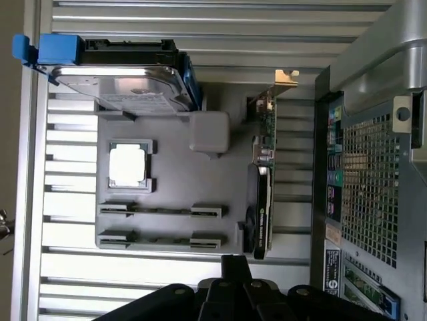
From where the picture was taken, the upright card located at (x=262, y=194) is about twenty-five centimetres away.
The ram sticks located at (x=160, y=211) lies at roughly thirty-one centimetres from the camera.
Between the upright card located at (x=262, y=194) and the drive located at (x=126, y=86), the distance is fifteen centimetres.
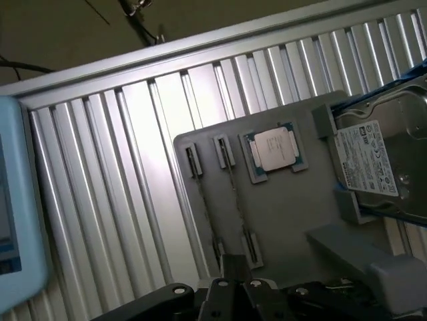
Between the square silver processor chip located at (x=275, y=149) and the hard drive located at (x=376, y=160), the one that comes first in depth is the hard drive.
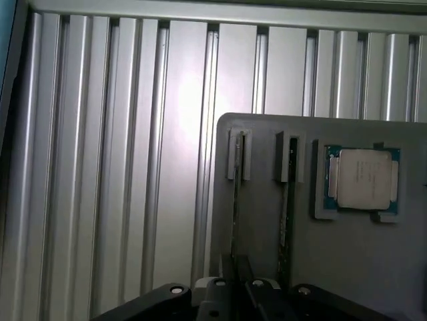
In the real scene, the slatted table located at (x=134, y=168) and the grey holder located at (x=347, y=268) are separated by eighteen centimetres, point to point.
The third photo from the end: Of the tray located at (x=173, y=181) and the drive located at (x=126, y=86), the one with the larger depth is the tray.
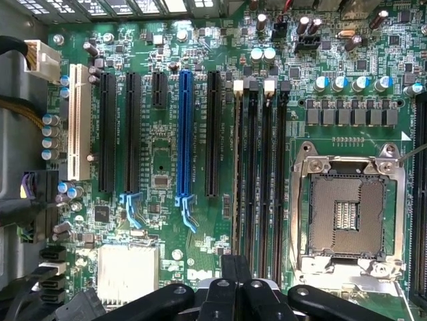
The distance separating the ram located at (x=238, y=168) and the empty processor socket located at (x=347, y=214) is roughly eight centimetres.
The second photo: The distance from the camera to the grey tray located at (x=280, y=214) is thirty centimetres.
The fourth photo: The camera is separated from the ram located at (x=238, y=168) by nineteen centimetres.
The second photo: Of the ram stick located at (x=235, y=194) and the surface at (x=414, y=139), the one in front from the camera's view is the surface at (x=414, y=139).
